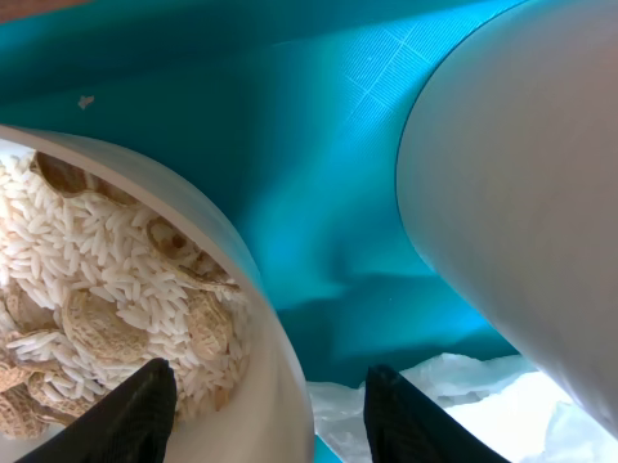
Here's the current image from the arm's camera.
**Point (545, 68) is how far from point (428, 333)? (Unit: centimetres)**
About 7.8 cm.

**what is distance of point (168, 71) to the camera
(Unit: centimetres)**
About 9.4 cm.

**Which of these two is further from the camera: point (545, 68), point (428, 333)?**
Point (428, 333).

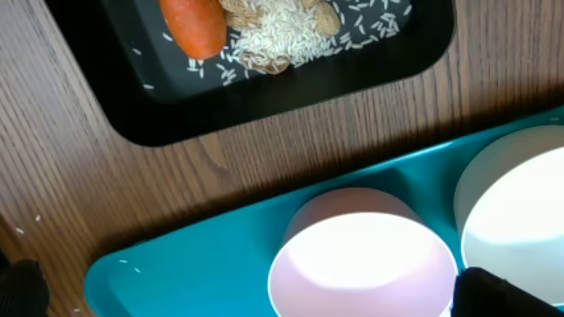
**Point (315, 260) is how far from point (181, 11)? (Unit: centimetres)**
About 20.6 cm.

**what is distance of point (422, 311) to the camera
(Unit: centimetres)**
About 30.4 cm.

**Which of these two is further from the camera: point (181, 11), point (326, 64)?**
Point (326, 64).

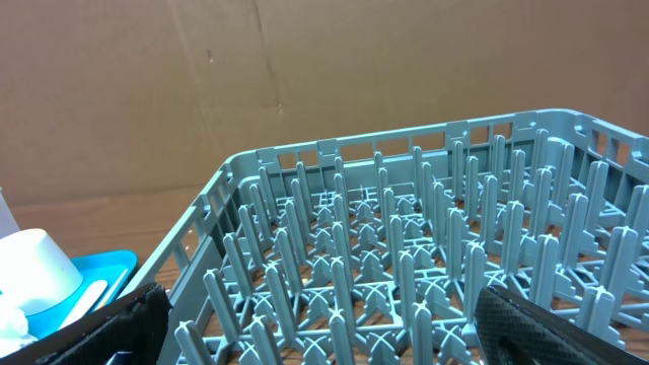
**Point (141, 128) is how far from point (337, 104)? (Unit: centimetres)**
About 38.5 cm.

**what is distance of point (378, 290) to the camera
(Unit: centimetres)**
About 32.2 cm.

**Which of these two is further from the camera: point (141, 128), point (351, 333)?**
Point (141, 128).

